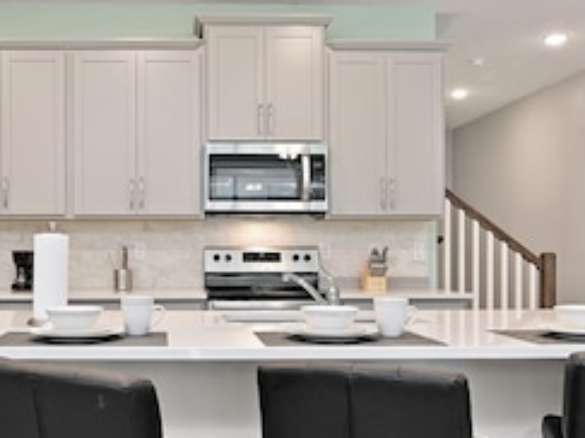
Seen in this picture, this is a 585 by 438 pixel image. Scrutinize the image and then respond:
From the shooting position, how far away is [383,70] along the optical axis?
15.9 ft

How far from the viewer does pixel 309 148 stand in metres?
4.68

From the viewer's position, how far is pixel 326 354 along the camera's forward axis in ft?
6.22

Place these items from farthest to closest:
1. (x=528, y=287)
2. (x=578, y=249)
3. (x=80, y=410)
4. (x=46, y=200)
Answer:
1. (x=578, y=249)
2. (x=528, y=287)
3. (x=46, y=200)
4. (x=80, y=410)

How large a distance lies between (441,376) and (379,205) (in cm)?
330

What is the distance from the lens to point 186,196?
15.1 ft

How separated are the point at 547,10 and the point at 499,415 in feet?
12.2

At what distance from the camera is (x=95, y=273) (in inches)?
189

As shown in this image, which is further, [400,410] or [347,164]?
[347,164]

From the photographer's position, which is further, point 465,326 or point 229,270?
point 229,270

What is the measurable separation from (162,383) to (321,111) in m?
2.88

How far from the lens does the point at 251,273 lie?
4.77 m

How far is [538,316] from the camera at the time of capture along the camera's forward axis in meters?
2.75

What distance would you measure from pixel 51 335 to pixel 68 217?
265 cm

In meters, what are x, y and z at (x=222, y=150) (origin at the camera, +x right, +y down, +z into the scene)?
(-0.44, -0.41, 4.59)

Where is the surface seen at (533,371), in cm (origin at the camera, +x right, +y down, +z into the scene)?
(69, 45, 228)

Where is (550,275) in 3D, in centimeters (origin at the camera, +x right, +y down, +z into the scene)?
(176, 41, 553)

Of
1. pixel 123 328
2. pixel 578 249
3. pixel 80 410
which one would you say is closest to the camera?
pixel 80 410

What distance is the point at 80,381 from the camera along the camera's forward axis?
1407 mm

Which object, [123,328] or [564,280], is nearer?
[123,328]

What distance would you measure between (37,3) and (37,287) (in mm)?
3032

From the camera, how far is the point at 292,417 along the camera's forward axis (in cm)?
167

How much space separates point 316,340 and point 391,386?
19.0 inches
